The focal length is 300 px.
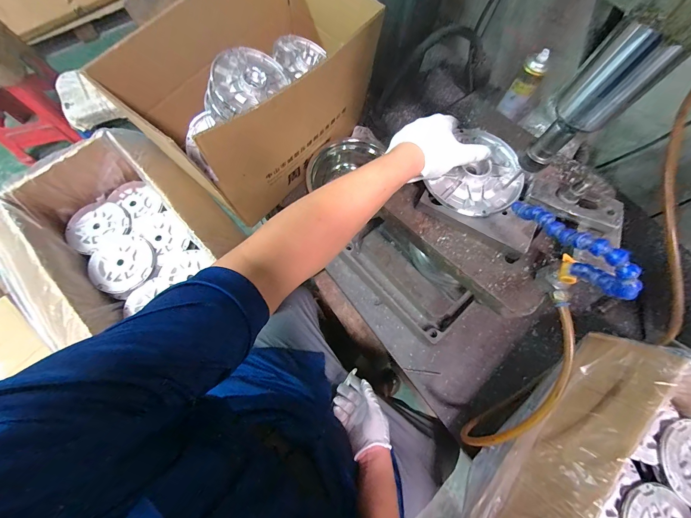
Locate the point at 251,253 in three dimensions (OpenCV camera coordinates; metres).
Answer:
(-0.099, -0.006, 0.313)

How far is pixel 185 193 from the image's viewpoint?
0.757m

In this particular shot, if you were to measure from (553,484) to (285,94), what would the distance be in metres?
0.728

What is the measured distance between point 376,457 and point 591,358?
1.383 ft

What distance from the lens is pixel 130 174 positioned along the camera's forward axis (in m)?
0.769

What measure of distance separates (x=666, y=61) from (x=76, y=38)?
2.477 meters

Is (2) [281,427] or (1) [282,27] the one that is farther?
(1) [282,27]

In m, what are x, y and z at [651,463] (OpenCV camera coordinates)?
(0.534, 0.357, 0.515)

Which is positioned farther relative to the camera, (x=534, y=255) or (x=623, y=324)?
(x=623, y=324)

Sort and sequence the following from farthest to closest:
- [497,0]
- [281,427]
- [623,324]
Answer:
[497,0], [623,324], [281,427]

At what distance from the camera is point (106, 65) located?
0.506 meters

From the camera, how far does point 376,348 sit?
1096 millimetres

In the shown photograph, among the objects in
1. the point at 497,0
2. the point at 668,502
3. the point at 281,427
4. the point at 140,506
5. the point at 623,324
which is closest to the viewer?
the point at 140,506

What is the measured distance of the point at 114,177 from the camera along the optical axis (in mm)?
740

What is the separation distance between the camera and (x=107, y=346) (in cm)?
21.3

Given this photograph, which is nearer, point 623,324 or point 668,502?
point 668,502

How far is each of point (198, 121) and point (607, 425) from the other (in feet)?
2.891

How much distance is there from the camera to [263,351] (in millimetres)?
565

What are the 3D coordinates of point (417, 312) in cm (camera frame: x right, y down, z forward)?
(15.7, 11.6, 64.6)

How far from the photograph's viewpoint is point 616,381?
485mm

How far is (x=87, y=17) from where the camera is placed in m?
1.588

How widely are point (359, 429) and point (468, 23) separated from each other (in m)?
1.241

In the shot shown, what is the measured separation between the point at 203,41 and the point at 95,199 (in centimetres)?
45.8
